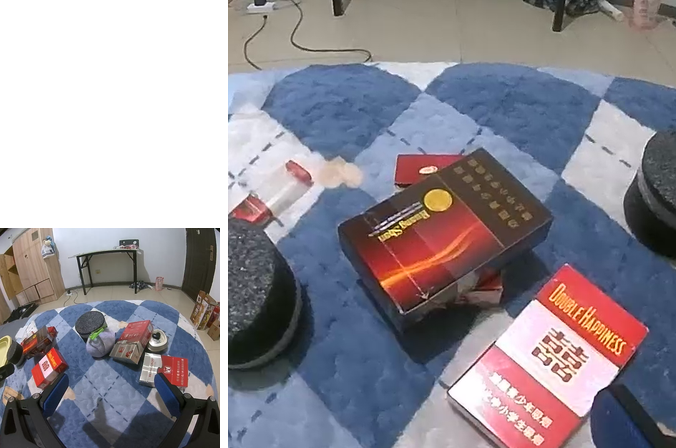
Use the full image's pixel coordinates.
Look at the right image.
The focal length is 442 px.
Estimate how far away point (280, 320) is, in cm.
19.9
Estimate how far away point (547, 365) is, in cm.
19.0
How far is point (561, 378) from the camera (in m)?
0.186
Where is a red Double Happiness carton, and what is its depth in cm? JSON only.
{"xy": [546, 364], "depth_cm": 19.0}
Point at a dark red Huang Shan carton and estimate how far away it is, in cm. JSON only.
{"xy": [444, 238], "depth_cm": 19.9}
